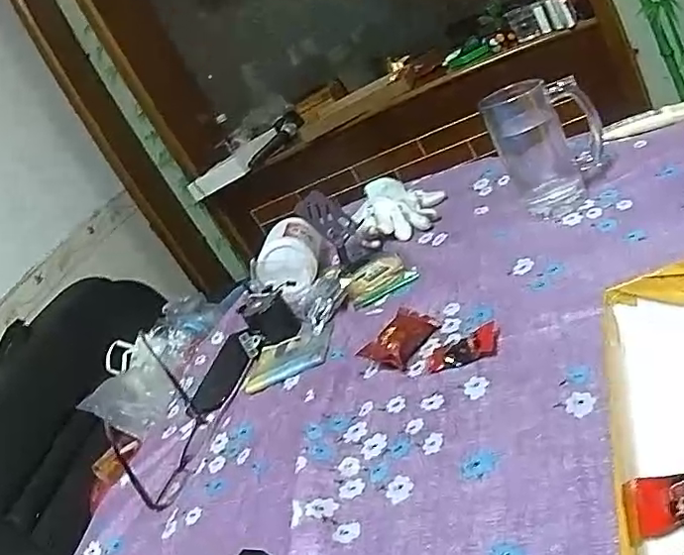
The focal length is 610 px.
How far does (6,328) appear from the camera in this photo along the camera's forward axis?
170.0 cm

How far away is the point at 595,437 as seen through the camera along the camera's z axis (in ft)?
1.169

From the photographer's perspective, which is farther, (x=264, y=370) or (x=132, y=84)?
(x=132, y=84)

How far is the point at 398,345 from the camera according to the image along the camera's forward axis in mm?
551

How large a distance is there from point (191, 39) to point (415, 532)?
1739 millimetres

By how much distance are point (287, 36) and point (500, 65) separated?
0.671 m

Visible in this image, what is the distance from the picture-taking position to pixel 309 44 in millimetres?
1684

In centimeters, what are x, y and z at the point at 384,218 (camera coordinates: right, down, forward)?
(5.5, -8.0, 83.0)

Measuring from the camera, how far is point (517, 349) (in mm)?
483

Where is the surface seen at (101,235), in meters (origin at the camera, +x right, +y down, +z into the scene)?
(-0.844, -0.173, 2.020)

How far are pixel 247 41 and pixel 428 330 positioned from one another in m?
1.431

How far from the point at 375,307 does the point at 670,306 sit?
0.353m

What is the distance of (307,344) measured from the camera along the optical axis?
699 millimetres

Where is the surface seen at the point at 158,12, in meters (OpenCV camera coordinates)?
(-0.605, -0.839, 1.732)

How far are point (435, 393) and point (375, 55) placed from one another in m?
1.358

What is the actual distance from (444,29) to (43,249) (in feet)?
4.551

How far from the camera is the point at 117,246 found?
2062 mm

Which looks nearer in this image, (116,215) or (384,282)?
(384,282)

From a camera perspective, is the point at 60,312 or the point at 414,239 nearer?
the point at 414,239

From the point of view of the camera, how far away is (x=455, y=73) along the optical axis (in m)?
1.370

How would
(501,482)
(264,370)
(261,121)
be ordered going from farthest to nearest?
(261,121) → (264,370) → (501,482)

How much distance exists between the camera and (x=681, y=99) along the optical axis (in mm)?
1317

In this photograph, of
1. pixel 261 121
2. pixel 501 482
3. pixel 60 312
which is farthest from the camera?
pixel 261 121
